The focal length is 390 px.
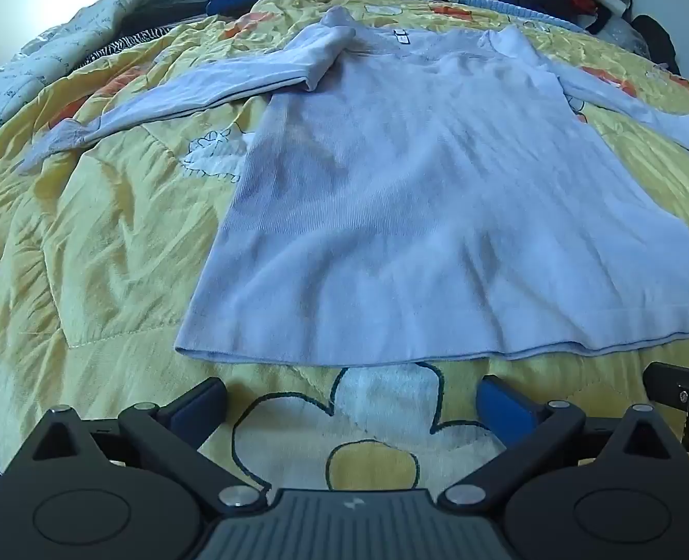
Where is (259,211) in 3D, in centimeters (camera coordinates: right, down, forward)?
(-4.4, -3.5, 19.3)

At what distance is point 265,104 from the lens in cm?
28.2

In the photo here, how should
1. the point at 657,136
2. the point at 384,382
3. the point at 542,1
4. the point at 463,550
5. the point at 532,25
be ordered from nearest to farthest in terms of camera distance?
the point at 463,550
the point at 384,382
the point at 657,136
the point at 532,25
the point at 542,1

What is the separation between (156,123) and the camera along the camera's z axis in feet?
0.907

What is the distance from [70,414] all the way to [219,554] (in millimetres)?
63

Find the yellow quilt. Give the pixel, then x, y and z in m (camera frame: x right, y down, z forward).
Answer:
(99, 267), at (-0.131, -0.008, 0.177)

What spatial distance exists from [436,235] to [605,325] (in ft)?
0.312

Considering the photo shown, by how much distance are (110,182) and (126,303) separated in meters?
0.104

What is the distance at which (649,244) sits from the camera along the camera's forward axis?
0.189 metres

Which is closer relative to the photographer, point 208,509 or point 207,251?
point 208,509

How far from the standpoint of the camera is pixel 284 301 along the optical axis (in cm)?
16.0

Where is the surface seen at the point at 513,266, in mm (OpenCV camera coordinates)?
(82, -7, 177)

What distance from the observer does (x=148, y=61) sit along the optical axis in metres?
0.459

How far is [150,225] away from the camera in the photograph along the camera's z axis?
197 mm

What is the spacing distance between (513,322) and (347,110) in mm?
202

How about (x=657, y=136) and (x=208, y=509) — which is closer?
(x=208, y=509)

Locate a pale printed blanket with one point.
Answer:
[48,54]

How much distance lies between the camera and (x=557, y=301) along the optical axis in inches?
6.40

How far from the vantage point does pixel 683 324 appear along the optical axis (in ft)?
0.497
